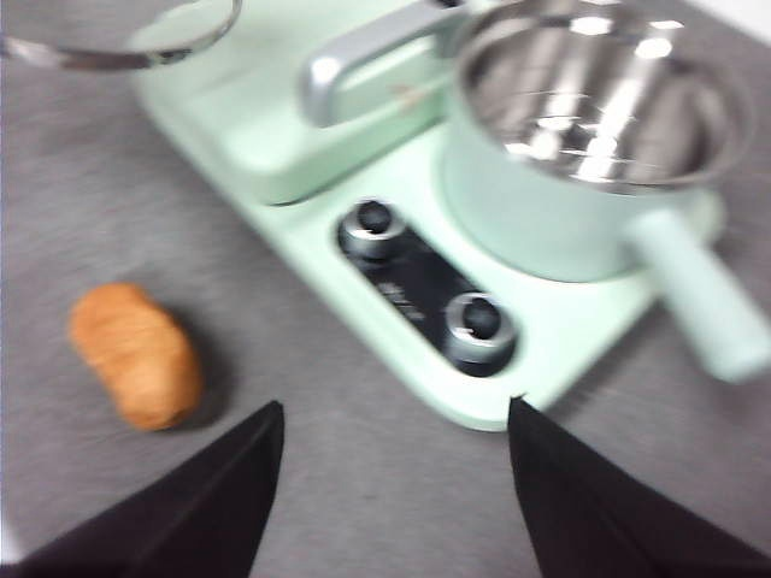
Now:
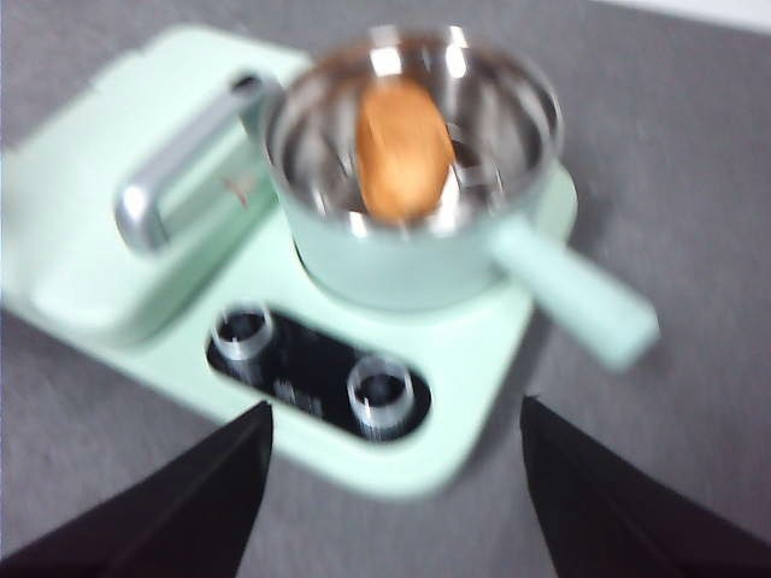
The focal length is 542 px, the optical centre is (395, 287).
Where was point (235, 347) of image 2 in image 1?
[360, 237]
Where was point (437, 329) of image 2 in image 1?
[545, 291]
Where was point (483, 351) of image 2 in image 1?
[582, 326]
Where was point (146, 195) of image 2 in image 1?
[337, 70]
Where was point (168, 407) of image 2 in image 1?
[271, 272]
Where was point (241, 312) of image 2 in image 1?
[374, 209]
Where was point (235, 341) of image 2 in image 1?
[362, 232]
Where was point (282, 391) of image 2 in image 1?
[386, 290]
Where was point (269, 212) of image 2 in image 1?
[421, 133]
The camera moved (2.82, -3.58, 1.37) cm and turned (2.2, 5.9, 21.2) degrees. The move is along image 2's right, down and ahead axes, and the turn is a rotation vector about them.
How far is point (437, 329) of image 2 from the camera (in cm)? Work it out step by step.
Match in image 1: (545, 291)
Lens distortion: small
Corrected for the turn = (545, 291) rotated by (-2.2, -5.9, -21.2) degrees = (483, 268)
Parallax in y = 268 - 329 = -61 px
Pixels from centre = 268 - 287 = -19 px
Depth = (focal length * move down - pixels from centre * move ahead) / parallax = (542 * (-3.58) - (-19) * 1.37) / (-61) = (-1940.36 - (-26.03)) / (-61) = -1914.33 / (-61) = 31.4 cm
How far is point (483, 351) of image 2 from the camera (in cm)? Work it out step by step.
Match in image 1: (582, 326)
Lens distortion: small
Corrected for the turn = (582, 326) rotated by (-2.2, -5.9, -21.2) degrees = (528, 287)
Parallax in y = 287 - 351 = -64 px
Pixels from centre = 287 - 287 = 0 px
Depth = (focal length * move down - pixels from centre * move ahead) / parallax = (542 * (-3.58) - 0 * 1.37) / (-64) = (-1940.36 - 0) / (-64) = -1940.36 / (-64) = 30.3 cm
